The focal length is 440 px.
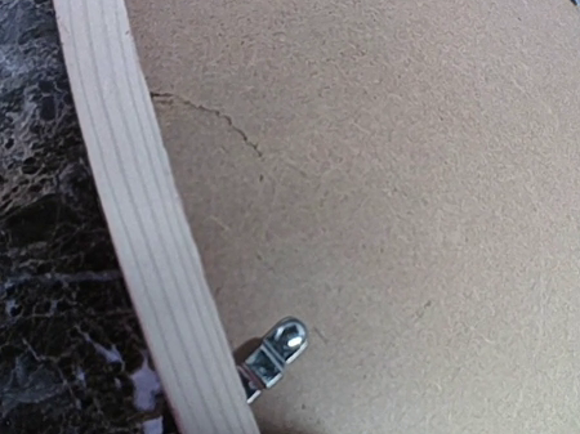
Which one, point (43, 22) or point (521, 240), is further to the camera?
point (521, 240)

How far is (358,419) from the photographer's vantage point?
4.08 inches

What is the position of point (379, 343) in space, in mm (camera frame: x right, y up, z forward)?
(23, -32, 108)

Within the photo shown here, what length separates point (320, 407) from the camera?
0.101 meters

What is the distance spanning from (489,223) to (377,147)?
0.143 ft

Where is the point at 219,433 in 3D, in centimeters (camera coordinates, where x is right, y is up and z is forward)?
(-1.4, -4.6, 8.6)

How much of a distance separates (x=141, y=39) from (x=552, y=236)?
0.467 ft

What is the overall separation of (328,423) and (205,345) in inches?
1.50

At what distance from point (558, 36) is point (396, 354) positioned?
0.156 meters

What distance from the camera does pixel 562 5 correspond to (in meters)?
0.168

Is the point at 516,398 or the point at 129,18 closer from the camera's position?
the point at 129,18

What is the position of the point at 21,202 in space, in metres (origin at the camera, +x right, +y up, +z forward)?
(-0.058, 0.004, 0.084)

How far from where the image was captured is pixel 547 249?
13.5 cm

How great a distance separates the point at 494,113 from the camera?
134 mm

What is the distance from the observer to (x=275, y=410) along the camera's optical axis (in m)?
0.097

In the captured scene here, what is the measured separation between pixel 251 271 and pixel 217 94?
0.142ft

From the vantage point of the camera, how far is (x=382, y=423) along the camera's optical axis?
105 mm

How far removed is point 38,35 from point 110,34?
0.019m

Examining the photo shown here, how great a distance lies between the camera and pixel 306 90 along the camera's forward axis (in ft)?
0.366

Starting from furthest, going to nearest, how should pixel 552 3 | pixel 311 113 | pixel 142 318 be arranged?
pixel 552 3, pixel 311 113, pixel 142 318

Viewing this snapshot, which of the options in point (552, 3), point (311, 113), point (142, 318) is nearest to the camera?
point (142, 318)

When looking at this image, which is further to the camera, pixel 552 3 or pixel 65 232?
pixel 552 3

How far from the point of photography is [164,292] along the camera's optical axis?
0.290 ft
